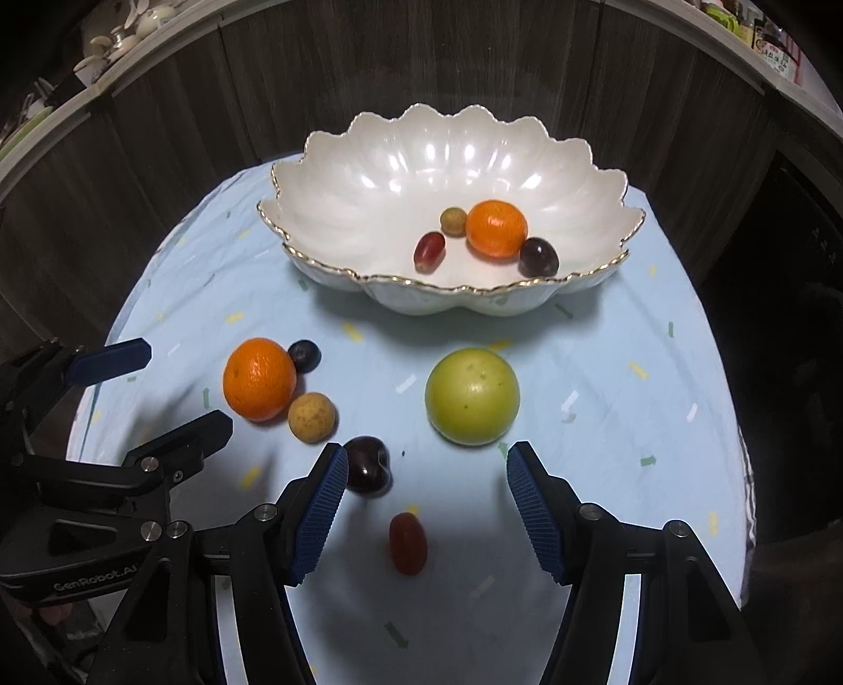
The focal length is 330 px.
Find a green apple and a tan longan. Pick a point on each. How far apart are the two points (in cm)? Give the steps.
Green apple: at (472, 395), depth ≈ 14.2 cm
Tan longan: at (311, 416), depth ≈ 16.0 cm
Offset across the image ≈ 8.1 cm
Depth offset = 16.0 − 14.2 = 1.8 cm
Distance = √(offset across the image² + depth offset²) = √(8.1² + 1.8²) = 8.3 cm
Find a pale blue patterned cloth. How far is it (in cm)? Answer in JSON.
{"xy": [605, 421], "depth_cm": 16.9}
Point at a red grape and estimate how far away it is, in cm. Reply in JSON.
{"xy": [408, 542], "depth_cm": 13.4}
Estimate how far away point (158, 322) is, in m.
0.22
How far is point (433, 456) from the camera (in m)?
0.17
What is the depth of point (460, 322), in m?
0.21
